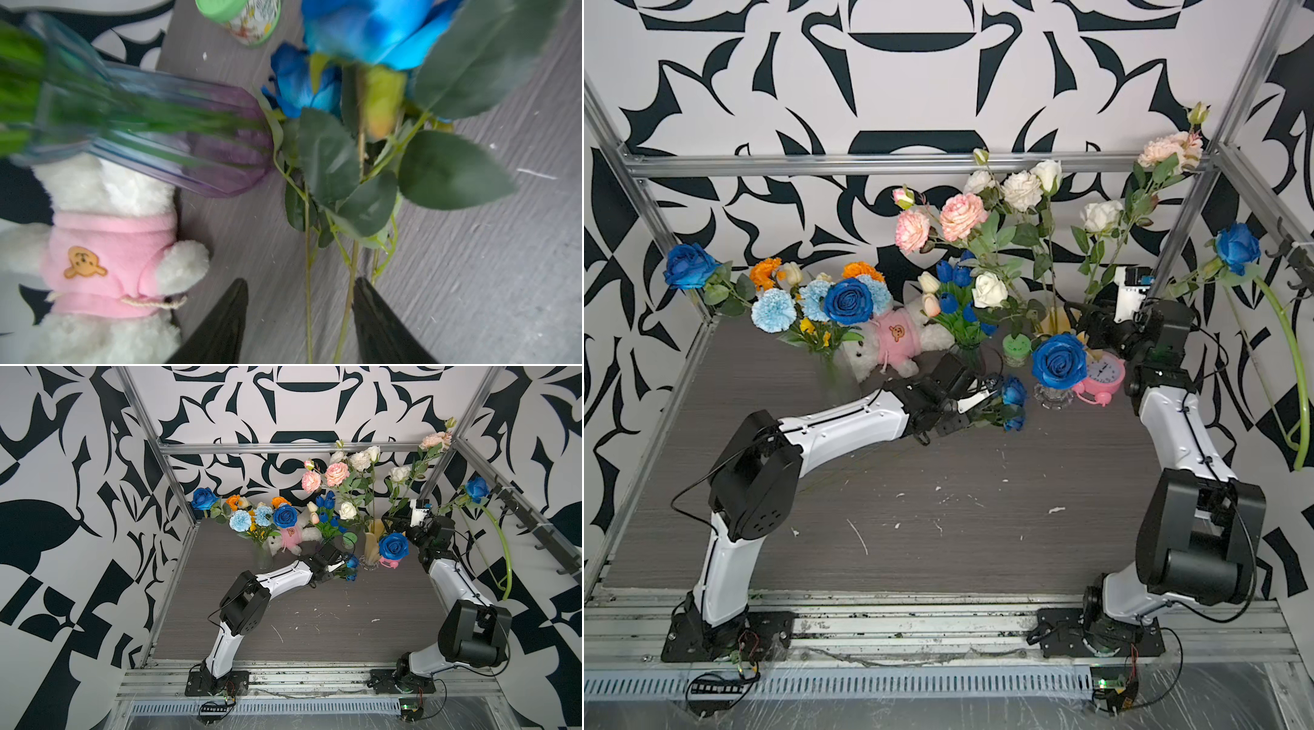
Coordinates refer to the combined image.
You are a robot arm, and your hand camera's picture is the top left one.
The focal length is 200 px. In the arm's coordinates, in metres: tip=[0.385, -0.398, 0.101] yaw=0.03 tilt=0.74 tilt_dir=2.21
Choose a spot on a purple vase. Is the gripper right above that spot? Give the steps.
Purple vase: at (227, 147)
Going straight down, the gripper lands at: (342, 252)
Offset right in the picture ≈ -0.066 m
Offset up in the picture ≈ 0.075 m
Picture right, in the arm's axes = (cos(yaw), sin(yaw)) = (cos(0.03), sin(0.03)) = (1.000, 0.030)
Picture up, in the arm's axes = (-sin(yaw), cos(yaw)) = (-0.030, 1.000)
Move = offset right * picture right + offset up * picture up = -0.066 * (1.000, 0.030) + 0.075 * (-0.030, 1.000) = (-0.068, 0.073) m
Goal = tip + move = (0.385, -0.398) + (-0.068, 0.073) = (0.317, -0.325) m
Distance to move = sqrt((-0.068)^2 + 0.073^2) = 0.100 m
Lined up (within 0.02 m)? 0.100 >= 0.02, so no
